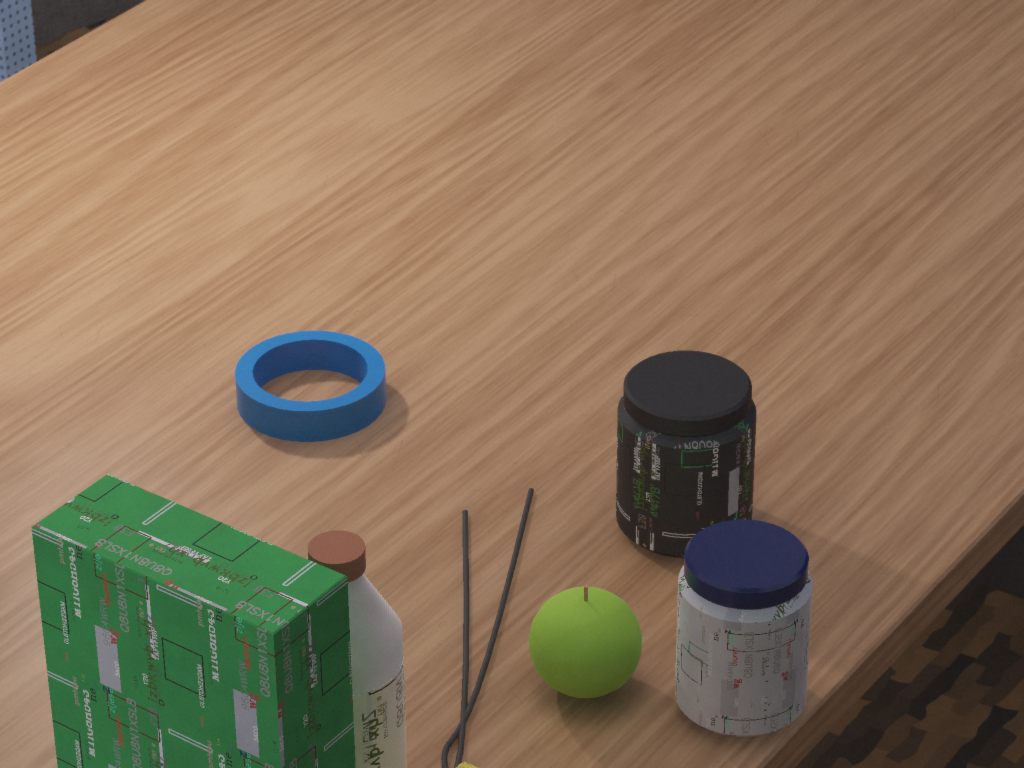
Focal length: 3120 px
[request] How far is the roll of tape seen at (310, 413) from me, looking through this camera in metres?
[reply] around 2.02 m
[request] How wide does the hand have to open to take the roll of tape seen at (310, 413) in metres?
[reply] around 0.10 m
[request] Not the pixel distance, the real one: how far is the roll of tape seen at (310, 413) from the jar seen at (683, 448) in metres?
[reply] around 0.28 m
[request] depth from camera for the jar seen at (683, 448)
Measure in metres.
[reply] around 1.87 m
